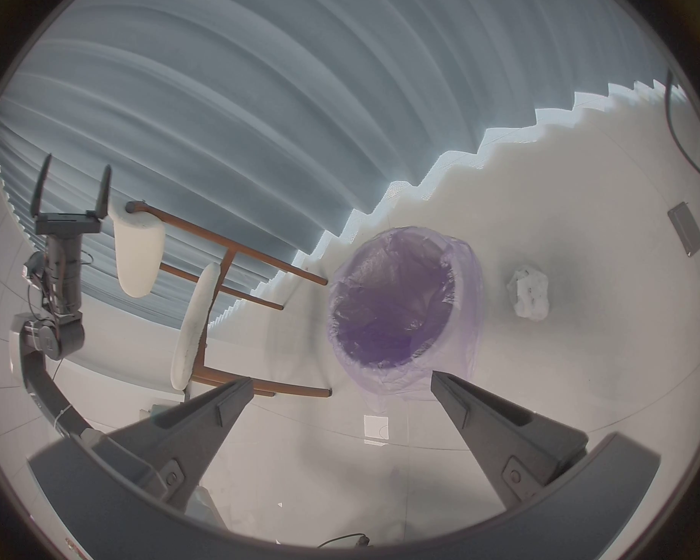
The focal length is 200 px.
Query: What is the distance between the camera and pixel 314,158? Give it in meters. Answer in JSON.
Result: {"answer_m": 0.525}
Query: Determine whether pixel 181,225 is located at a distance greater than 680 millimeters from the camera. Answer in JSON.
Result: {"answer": false}
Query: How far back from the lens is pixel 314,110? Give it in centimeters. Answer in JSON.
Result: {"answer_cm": 45.8}
